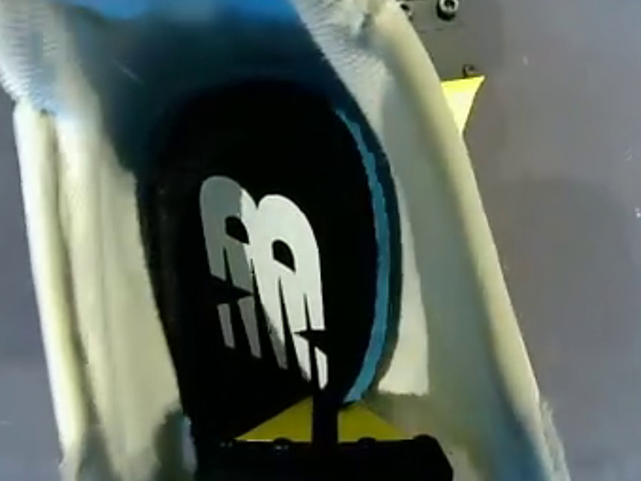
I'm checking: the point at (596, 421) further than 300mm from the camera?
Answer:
no
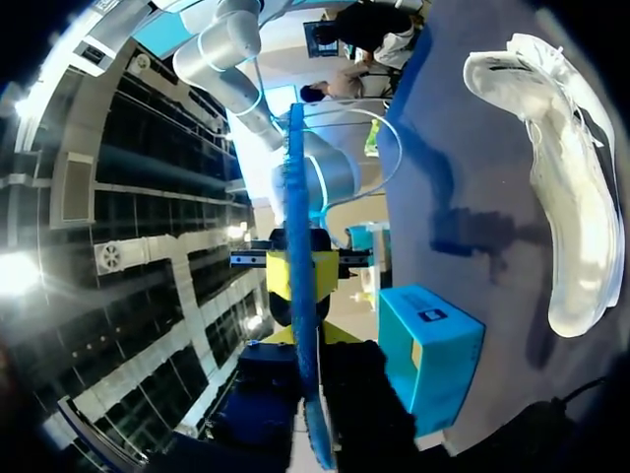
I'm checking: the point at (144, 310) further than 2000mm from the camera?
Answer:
yes
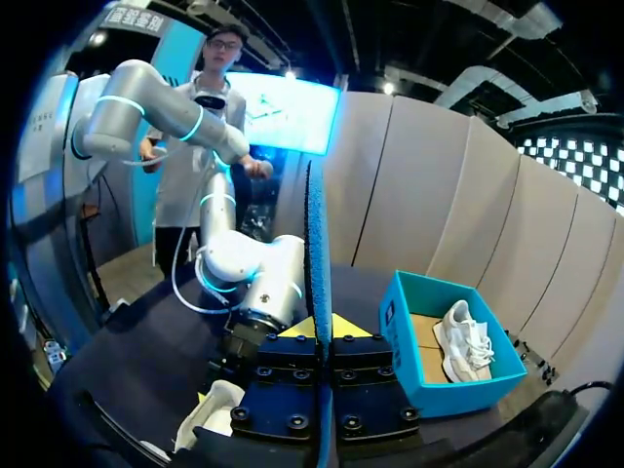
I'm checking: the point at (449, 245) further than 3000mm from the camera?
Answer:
no
